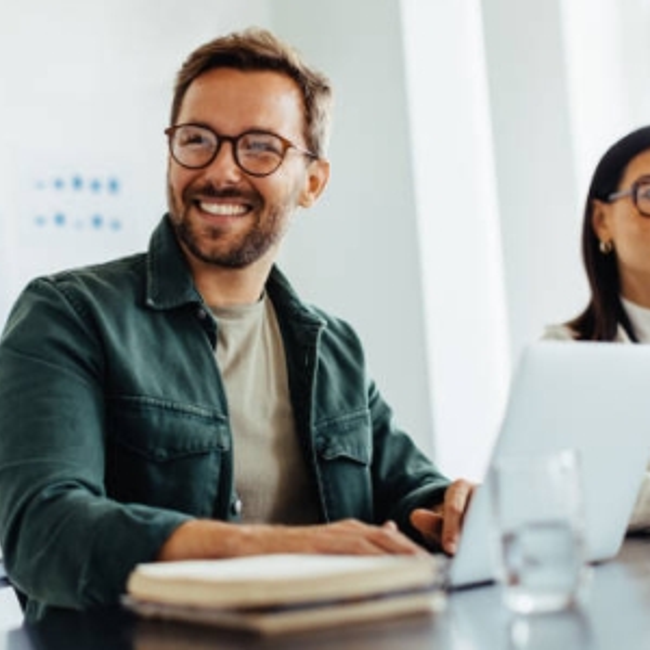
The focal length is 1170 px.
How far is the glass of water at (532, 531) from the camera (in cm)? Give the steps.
Edges: (534, 454), (545, 612)
Physical span ≈ 11.6 cm
Apparent span = √((545 − 534)² + (612 − 454)²) = 158 px
Distance from the camera = focal length × physical span ÷ apparent span = 1170 × 11.6 ÷ 158 = 85.9 cm
